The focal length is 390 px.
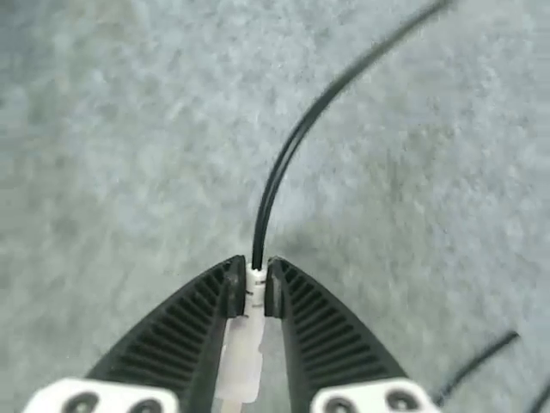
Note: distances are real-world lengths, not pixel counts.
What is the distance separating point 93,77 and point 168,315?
11.2cm

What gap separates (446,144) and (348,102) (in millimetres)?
67

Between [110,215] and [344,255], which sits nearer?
[110,215]

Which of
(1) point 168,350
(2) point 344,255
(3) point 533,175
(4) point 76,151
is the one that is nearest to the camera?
(1) point 168,350

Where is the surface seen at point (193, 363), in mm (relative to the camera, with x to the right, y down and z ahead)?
(-17, 35, 85)

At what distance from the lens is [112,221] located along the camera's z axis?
16.9 cm

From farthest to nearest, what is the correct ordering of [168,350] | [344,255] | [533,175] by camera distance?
[533,175]
[344,255]
[168,350]

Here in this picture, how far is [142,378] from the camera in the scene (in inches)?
3.14

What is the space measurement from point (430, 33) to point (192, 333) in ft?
0.654

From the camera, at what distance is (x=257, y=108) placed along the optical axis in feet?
0.602

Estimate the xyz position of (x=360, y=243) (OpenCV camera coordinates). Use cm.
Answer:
(4.8, 2.3, 21.0)

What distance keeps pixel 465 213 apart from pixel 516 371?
0.400 ft

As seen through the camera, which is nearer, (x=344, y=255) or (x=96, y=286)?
(x=96, y=286)

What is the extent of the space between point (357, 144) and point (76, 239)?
5.51 inches

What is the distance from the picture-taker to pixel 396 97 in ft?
0.682

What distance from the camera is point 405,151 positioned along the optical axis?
0.213 metres

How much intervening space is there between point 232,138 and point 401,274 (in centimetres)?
12.3

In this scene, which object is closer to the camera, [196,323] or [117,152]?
[196,323]

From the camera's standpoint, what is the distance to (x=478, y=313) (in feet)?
0.801

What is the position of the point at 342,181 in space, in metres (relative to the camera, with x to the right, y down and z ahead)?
(0.037, -0.010, 0.203)

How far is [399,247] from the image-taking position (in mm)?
219

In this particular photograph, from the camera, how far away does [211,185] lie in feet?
0.591

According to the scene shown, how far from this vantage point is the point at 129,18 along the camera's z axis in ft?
0.530
